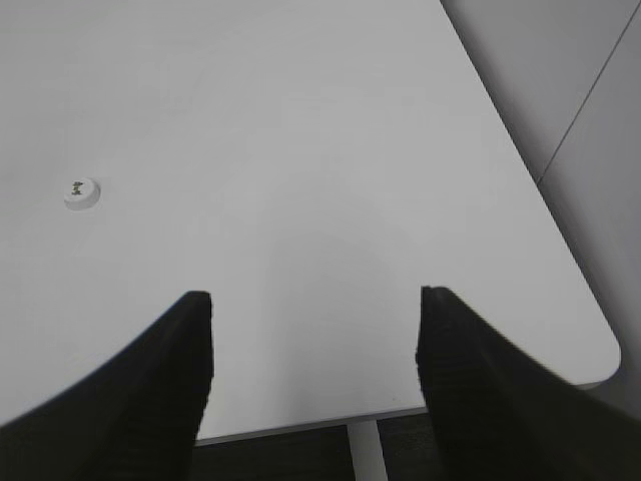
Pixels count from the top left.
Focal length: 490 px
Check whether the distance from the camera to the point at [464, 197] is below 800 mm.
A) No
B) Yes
B
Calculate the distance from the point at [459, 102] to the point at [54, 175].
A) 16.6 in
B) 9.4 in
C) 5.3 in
A
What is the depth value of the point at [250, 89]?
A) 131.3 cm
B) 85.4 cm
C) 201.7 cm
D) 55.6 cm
D
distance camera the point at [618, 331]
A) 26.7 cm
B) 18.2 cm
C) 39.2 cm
C
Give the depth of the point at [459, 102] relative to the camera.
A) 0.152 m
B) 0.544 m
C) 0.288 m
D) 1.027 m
B
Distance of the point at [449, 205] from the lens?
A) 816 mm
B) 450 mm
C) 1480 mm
B
